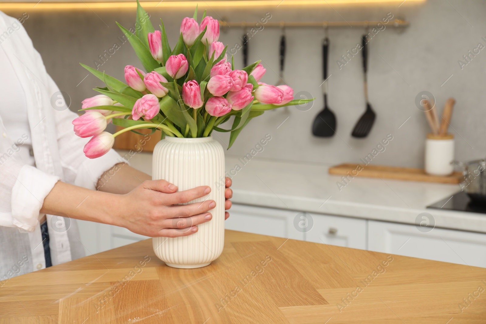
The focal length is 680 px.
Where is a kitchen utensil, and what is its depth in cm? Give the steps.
Pixel: (369, 111)
Opposite edges: (363, 137), (366, 35)
Apparent size = sqrt((366 - 363)^2 + (137 - 35)^2) = 102 px
Actual size: about 33.5 cm
Depth = focal length * actual size / apparent size = 680 * 33.5 / 102 = 223.3 cm
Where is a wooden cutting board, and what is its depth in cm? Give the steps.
Pixel: (393, 173)
Opposite edges: (329, 168), (463, 179)
Apparent size = sqrt((463 - 329)^2 + (179 - 168)^2) = 134 px
Actual size: about 42.5 cm
Depth = focal length * actual size / apparent size = 680 * 42.5 / 134 = 215.7 cm
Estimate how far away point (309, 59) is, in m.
2.327
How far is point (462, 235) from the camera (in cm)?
173.3
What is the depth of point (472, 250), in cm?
172.7
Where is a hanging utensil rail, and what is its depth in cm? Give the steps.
Pixel: (314, 23)
Opposite edges: (219, 23), (408, 23)
Apparent size = 408 - 219 = 189 px
Actual size: about 63.9 cm
Depth = focal length * actual size / apparent size = 680 * 63.9 / 189 = 229.9 cm
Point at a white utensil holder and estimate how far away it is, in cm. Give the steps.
Pixel: (439, 154)
Opposite edges: (439, 135), (439, 175)
Apparent size = 175 - 135 = 40 px
Actual size: about 12.2 cm
Depth = focal length * actual size / apparent size = 680 * 12.2 / 40 = 207.4 cm
